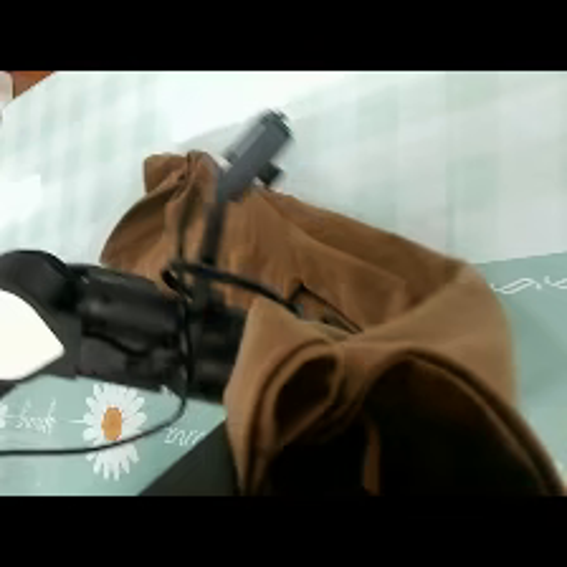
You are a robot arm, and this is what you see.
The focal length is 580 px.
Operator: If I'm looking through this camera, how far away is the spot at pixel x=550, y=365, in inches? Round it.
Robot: The spot at pixel x=550, y=365 sits about 14 in away.
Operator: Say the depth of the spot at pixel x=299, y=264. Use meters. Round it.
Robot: The camera is 0.48 m from the spot at pixel x=299, y=264.
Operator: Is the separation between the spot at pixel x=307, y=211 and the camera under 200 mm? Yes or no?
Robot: no
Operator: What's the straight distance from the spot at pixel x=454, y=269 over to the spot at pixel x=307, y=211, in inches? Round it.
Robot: Around 6 in.
